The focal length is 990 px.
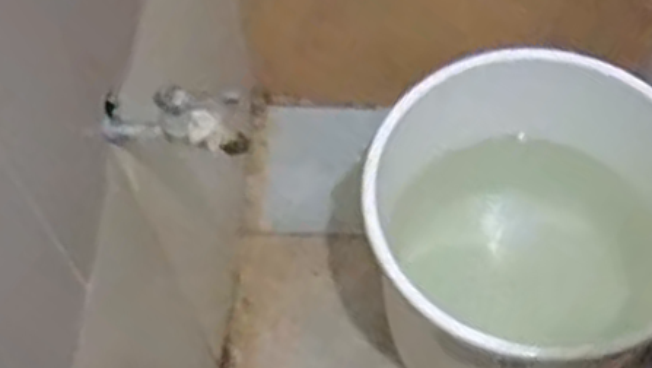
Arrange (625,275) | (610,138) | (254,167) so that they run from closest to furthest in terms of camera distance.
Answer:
(610,138) → (625,275) → (254,167)

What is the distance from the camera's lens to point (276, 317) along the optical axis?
1389mm

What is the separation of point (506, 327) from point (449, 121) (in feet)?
0.990

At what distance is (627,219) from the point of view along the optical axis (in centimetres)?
129.2

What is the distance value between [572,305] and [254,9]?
0.603 meters

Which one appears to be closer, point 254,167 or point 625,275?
point 625,275

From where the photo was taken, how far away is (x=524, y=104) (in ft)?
4.061

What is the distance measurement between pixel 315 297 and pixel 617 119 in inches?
18.98

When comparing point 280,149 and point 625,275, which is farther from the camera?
point 280,149

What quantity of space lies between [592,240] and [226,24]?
1.936 ft

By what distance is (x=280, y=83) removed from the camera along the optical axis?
4.941ft

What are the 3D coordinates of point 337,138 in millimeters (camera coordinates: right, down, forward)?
(18, -70, 1525)

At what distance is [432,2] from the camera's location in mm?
1356

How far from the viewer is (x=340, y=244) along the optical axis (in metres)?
1.453

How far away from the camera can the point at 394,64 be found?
1.463m

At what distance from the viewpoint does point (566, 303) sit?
4.459 ft

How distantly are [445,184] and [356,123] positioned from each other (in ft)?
0.741

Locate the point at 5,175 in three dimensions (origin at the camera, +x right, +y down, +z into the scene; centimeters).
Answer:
(-20.8, -0.5, 64.5)

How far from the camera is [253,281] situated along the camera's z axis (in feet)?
4.734

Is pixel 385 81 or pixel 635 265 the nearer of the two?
pixel 635 265

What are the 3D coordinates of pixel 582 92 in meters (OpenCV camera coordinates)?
(0.305, -0.108, 1.176)

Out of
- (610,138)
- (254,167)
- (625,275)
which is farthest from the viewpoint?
(254,167)

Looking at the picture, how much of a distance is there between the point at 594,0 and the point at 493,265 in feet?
1.241
